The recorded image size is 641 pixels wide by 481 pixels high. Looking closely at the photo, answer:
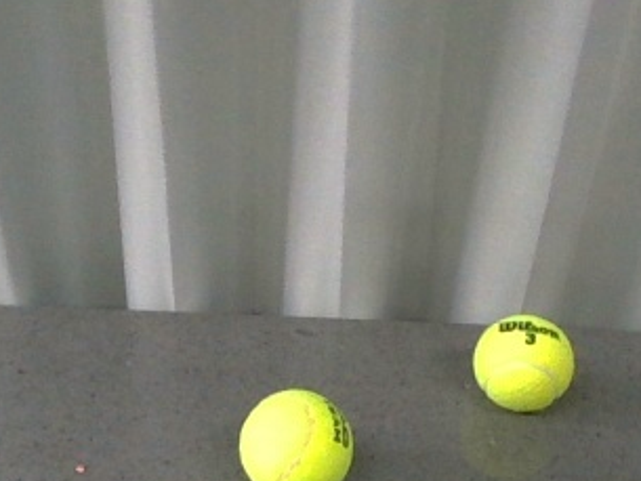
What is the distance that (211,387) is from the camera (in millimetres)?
601

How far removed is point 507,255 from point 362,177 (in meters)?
0.140

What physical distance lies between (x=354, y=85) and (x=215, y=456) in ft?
0.915

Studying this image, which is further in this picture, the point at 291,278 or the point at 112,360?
the point at 291,278

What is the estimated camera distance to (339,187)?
0.655 meters

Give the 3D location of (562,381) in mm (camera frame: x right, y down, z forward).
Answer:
(168, 99, 583)

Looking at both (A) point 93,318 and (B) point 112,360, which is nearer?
(B) point 112,360

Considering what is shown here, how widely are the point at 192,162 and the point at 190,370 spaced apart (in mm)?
159

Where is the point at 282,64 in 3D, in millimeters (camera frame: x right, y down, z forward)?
(-28, -128, 638)

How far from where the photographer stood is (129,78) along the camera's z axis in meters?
0.614

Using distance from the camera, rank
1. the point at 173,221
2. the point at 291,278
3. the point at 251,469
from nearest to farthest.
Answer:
the point at 251,469, the point at 173,221, the point at 291,278

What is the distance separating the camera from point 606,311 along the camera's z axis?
745 mm

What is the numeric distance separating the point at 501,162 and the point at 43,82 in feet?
1.167

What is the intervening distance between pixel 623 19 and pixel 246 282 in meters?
0.353

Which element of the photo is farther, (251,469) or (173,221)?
(173,221)

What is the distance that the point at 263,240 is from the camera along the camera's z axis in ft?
2.318

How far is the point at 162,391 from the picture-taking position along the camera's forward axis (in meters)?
0.590

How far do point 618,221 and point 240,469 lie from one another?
384 millimetres

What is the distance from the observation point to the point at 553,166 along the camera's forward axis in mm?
658

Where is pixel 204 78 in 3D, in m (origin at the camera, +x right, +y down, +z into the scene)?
(-0.085, -0.117, 0.632)

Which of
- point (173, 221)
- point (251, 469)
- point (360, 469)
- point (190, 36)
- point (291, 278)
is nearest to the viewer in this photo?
point (251, 469)

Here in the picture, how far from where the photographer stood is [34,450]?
519mm

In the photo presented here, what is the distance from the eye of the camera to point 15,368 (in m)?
0.605
